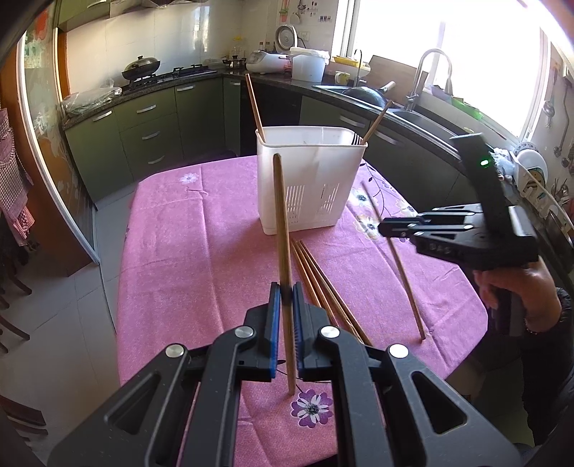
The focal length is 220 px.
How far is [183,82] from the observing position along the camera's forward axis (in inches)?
47.02

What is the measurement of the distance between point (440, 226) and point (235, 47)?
233.2 centimetres

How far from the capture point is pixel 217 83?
136.8 centimetres

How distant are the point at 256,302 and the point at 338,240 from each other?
170 mm

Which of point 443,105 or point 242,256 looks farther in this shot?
point 443,105

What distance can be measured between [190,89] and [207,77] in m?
0.163

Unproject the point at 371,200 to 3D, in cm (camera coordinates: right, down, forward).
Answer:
(18.5, -7.4, 44.3)

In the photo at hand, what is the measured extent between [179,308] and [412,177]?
0.848m

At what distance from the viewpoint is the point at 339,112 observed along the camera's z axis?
0.841 m

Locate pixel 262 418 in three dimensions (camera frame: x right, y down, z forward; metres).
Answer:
(-0.025, 0.197, 0.177)

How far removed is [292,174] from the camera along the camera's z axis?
26.9cm

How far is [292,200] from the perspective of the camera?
12.06 inches

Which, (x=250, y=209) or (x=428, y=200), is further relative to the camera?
(x=428, y=200)

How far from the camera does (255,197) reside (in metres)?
0.415

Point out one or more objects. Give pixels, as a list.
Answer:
- chopstick (281,230)

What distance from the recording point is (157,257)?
30.3 cm

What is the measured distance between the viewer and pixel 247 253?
12.82 inches
